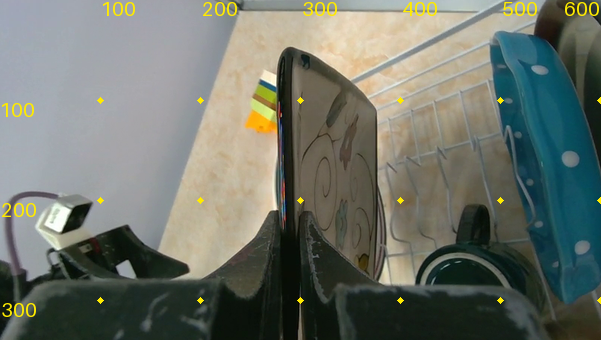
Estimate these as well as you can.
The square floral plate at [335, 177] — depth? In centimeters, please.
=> 17.2 cm
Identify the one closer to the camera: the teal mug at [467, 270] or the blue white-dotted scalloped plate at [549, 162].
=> the blue white-dotted scalloped plate
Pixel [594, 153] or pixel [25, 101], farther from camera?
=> pixel [25, 101]
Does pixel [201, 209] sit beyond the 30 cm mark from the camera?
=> yes
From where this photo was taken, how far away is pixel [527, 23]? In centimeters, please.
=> 34.8 cm
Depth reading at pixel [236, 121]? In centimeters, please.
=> 70.1 cm
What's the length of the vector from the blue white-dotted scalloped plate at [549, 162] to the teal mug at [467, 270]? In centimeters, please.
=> 12.4 cm
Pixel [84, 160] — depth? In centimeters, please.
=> 72.3 cm
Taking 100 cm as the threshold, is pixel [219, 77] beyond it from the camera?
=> no
